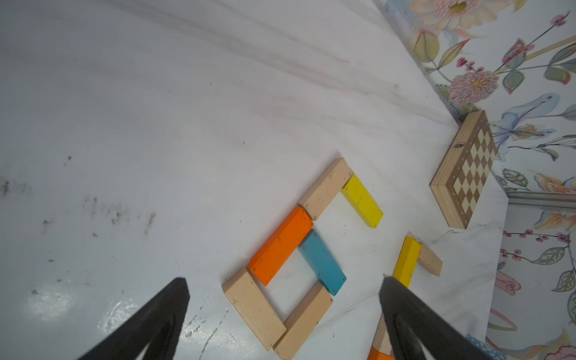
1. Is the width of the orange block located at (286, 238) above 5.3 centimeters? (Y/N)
N.
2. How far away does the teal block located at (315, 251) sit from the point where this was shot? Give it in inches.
10.0 inches.
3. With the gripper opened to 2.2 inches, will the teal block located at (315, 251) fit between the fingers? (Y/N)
Y.
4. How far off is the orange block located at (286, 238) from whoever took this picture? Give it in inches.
9.3 inches.
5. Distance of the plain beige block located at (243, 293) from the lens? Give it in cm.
21.0 centimeters.
